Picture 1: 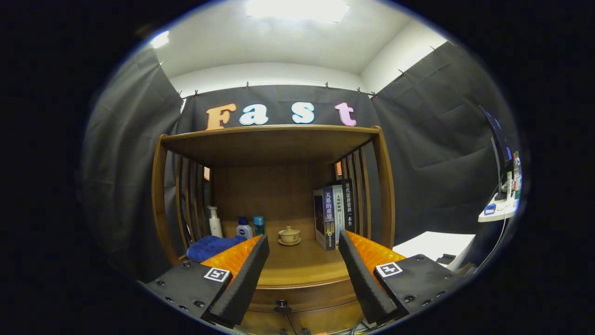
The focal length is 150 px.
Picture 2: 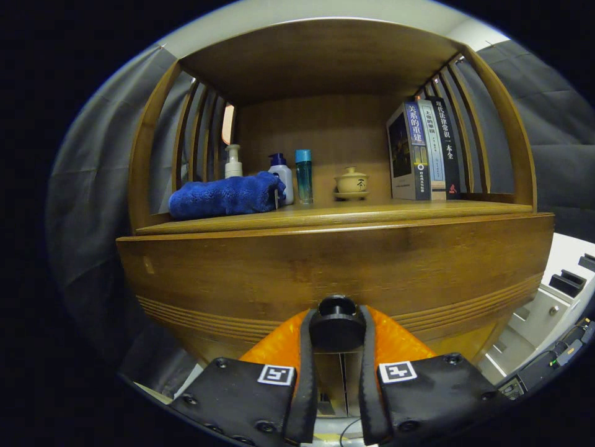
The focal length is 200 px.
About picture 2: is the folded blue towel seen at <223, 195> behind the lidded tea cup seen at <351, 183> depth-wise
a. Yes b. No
b. No
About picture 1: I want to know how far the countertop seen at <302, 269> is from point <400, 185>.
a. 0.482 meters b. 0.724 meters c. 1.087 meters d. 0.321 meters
c. 1.087 meters
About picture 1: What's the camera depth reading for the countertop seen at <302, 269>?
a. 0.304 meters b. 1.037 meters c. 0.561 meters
a. 0.304 meters
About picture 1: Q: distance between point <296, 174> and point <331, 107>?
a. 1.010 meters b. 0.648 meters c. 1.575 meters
a. 1.010 meters
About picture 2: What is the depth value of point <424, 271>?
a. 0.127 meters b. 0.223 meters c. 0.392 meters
a. 0.127 meters
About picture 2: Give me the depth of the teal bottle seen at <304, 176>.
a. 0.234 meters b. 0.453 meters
b. 0.453 meters
